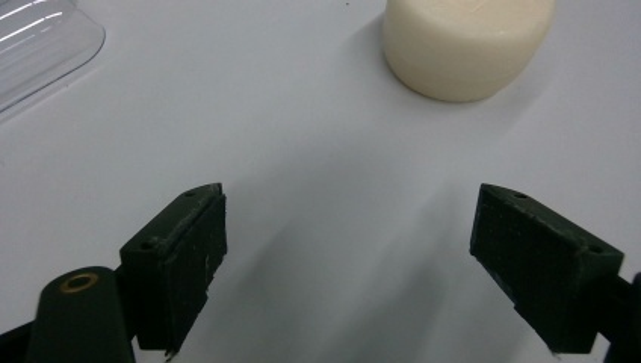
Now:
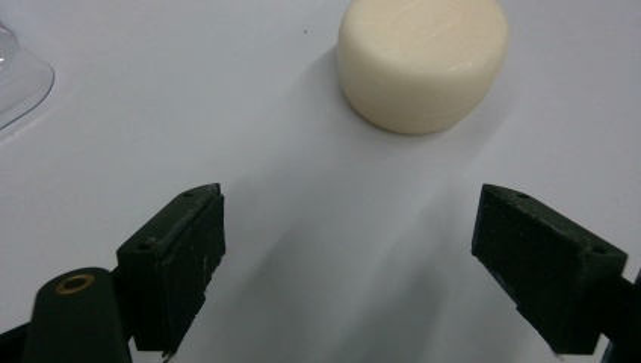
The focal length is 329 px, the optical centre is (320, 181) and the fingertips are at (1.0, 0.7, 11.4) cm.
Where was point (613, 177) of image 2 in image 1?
out of view
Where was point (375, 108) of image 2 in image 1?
[420, 71]
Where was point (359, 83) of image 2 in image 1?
[407, 46]
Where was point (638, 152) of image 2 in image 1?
out of view
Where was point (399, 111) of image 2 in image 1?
[445, 74]
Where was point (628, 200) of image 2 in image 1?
out of view
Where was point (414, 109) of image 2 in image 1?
[460, 73]
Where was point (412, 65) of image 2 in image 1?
[463, 28]
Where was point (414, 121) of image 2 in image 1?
[458, 86]
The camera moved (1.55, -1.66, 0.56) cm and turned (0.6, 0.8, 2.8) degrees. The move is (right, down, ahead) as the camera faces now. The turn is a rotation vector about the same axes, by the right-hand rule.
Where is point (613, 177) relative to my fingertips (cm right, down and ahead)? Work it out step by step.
Same point in image 1: out of view, so can't triangulate
Depth ~ 13.4 cm
Right of the camera = (x - centre x) * depth / focal length = (613 - 320) * 13.4 / 329 = 11.9 cm
Down from the camera = (y - centre y) * depth / focal length = (177 - 181) * 13.4 / 329 = -0.2 cm
From the fingertips = (right, down, depth) - fingertips = (11.9, -0.2, 13.4) - (1.0, 0.7, 11.4) = (10.9, -0.9, 2.0) cm
Would closing now pinch that exact spot? no
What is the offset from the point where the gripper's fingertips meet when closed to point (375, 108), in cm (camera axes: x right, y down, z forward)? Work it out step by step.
Same point in image 1: (420, 71)
Lens distortion: small
Without the rotation = (420, 71) rotated by (-0.6, -0.8, -2.8) degrees = (409, 71)
Parallax in y = 71 - 108 = -37 px
Pixels from centre = 71 - 181 = -110 px
Depth = (focal length * move down - pixels from centre * move ahead) / parallax = (329 * (-1.66) - (-110) * 0.56) / (-37) = (-546.14 - (-61.6)) / (-37) = -484.54 / (-37) = 13.1 cm
Right of the camera = (x - centre x) * depth / focal length = (375 - 320) * 13.1 / 329 = 2.2 cm
Down from the camera = (y - centre y) * depth / focal length = (108 - 181) * 13.1 / 329 = -2.9 cm
From the fingertips = (right, down, depth) - fingertips = (2.2, -2.9, 13.1) - (1.0, 0.7, 11.4) = (1.2, -3.6, 1.7) cm
Would closing now pinch that exact spot? no
